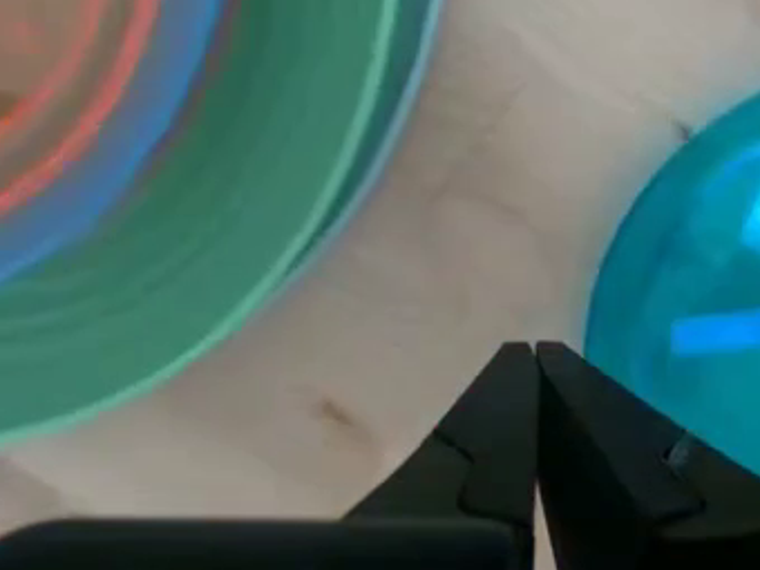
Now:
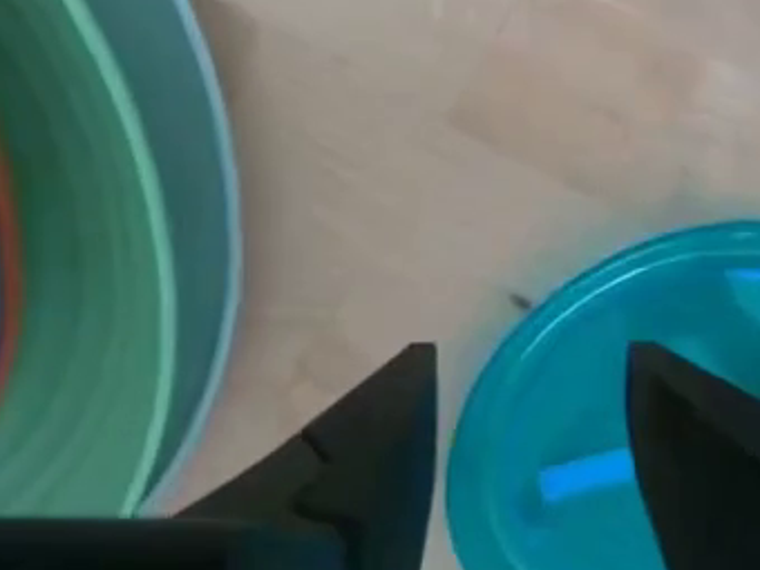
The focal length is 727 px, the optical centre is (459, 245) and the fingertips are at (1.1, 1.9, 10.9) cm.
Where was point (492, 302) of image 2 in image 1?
[654, 125]
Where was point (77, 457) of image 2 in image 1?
[245, 197]
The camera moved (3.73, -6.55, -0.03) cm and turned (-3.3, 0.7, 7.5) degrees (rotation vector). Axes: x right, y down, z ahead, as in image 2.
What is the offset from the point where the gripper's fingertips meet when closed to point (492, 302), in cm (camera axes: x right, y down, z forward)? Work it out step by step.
Match in image 1: (654, 125)
Lens distortion: small
Corrected for the turn = (654, 125) rotated by (3.3, -0.7, -7.5) degrees = (627, 58)
Disparity in y = 58 - 302 = -244 px
Pixels from centre = 58 - 245 = -187 px
Depth = (focal length * move down - pixels from centre * move ahead) / disparity = (727 * (-6.55) - (-187) * (-0.03)) / (-244) = (-4761.85 - 5.61) / (-244) = -4767.46 / (-244) = 19.5 cm
Right of the camera = (x - centre x) * depth / focal length = (492 - 459) * 19.5 / 727 = 0.9 cm
Down from the camera = (y - centre y) * depth / focal length = (302 - 245) * 19.5 / 727 = 1.5 cm
From the fingertips = (right, down, depth) - fingertips = (0.9, 1.5, 19.5) - (1.1, 1.9, 10.9) = (-0.2, -0.4, 8.6) cm
Is that point where the fingertips would close? no
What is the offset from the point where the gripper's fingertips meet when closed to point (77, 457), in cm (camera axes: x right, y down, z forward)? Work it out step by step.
Match in image 1: (245, 197)
Lens distortion: small
Corrected for the turn = (245, 197) rotated by (3.3, -0.7, -7.5) degrees = (227, 184)
Disparity in y = 184 - 457 = -273 px
Pixels from centre = 184 - 245 = -61 px
Depth = (focal length * move down - pixels from centre * move ahead) / disparity = (727 * (-6.55) - (-61) * (-0.03)) / (-273) = (-4761.85 - 1.83) / (-273) = -4763.68 / (-273) = 17.4 cm
Right of the camera = (x - centre x) * depth / focal length = (77 - 459) * 17.4 / 727 = -9.1 cm
Down from the camera = (y - centre y) * depth / focal length = (457 - 245) * 17.4 / 727 = 5.1 cm
From the fingertips = (right, down, depth) - fingertips = (-9.1, 5.1, 17.4) - (1.1, 1.9, 10.9) = (-10.2, 3.2, 6.5) cm
Is that point where the fingertips would close? no
